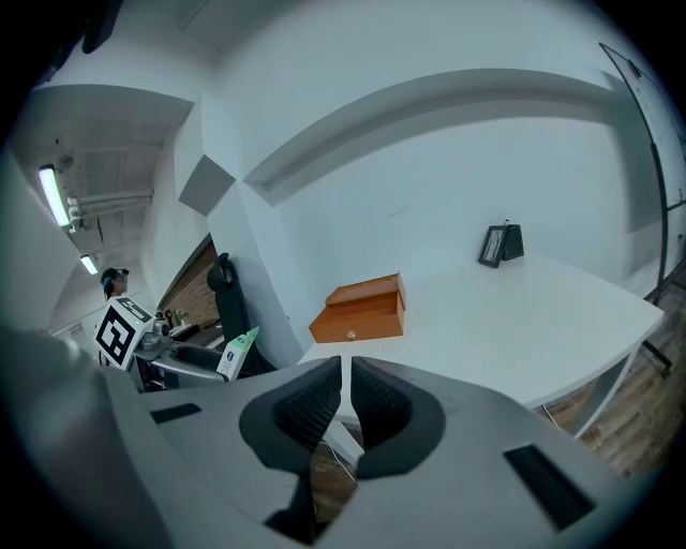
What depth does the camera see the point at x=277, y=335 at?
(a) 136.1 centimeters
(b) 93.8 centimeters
b
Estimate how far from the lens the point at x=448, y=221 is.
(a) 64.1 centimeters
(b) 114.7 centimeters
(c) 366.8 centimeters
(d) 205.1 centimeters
a
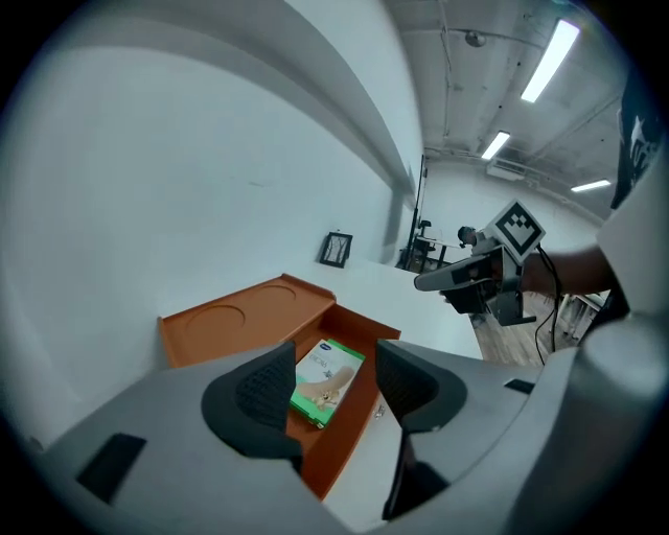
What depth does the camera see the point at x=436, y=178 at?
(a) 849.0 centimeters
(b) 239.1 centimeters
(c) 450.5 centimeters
c
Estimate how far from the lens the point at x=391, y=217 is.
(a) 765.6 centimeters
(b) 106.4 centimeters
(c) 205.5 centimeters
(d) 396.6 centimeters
c
